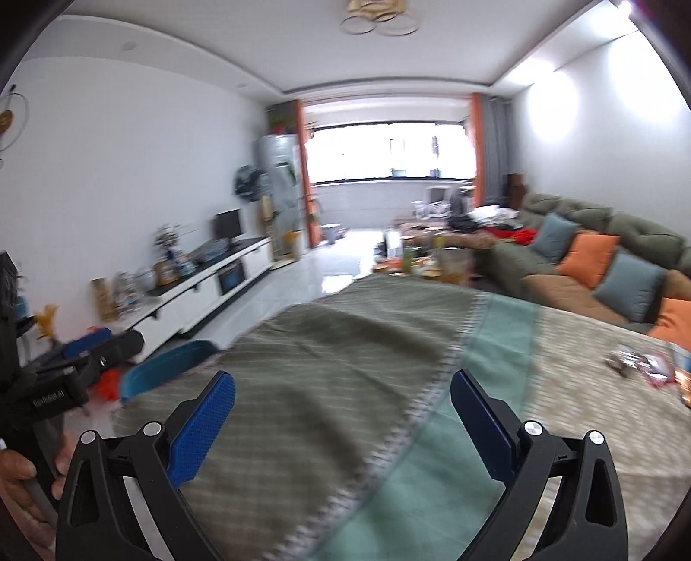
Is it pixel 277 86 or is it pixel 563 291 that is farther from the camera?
pixel 277 86

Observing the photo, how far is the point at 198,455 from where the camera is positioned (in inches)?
2.64

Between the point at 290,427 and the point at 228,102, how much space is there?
3415mm

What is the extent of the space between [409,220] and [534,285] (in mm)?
3226

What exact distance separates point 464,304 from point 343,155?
16.055 ft

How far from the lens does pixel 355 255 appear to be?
326.2cm

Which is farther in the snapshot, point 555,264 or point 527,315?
point 555,264

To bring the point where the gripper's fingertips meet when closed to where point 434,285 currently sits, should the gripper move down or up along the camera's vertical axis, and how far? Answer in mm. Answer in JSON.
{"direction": "up", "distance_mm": 55}

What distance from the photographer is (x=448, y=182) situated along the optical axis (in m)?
4.114

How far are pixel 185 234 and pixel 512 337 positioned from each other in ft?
7.945

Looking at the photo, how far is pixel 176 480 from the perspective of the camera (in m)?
0.052

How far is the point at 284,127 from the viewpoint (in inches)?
118.61

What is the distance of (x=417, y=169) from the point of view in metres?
4.267

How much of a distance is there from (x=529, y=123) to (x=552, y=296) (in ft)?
8.552

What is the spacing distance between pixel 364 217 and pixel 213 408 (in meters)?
4.814

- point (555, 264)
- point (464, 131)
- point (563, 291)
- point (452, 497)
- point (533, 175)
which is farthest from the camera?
point (464, 131)

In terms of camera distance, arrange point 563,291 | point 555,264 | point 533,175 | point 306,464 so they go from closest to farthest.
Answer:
point 306,464 → point 563,291 → point 555,264 → point 533,175

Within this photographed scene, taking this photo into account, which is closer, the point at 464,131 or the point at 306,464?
the point at 306,464

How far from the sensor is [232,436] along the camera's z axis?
17.8 cm

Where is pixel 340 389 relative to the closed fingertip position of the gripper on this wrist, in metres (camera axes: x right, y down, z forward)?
(-0.001, 0.043, 0.093)

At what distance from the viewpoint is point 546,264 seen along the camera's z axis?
4.734 ft

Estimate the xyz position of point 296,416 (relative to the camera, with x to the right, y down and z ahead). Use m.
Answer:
(-0.036, 0.095, 0.198)

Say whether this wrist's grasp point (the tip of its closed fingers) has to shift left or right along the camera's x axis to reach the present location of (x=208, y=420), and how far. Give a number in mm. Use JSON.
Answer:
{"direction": "left", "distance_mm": 48}

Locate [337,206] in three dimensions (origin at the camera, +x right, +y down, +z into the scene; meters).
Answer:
(-0.062, -1.669, 4.672)

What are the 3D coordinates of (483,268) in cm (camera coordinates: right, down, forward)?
(127.0, -26.2, 211.7)

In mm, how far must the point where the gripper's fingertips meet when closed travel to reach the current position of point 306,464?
89

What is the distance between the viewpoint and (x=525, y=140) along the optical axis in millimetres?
2270
